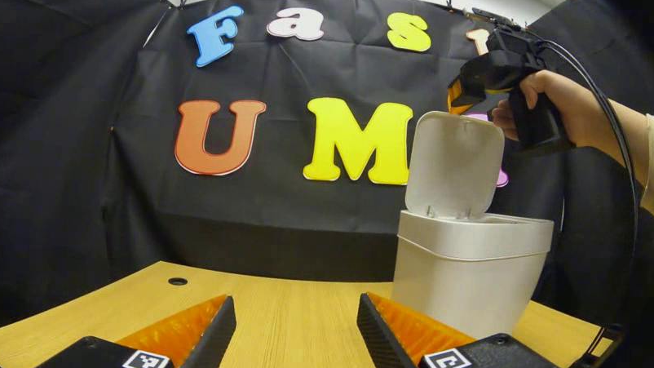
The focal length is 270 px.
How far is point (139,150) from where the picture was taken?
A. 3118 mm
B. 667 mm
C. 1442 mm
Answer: B
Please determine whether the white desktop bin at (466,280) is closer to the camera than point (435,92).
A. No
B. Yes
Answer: B
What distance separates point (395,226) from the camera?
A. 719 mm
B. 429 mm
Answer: A
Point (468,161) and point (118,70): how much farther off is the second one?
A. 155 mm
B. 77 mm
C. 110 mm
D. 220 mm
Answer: D
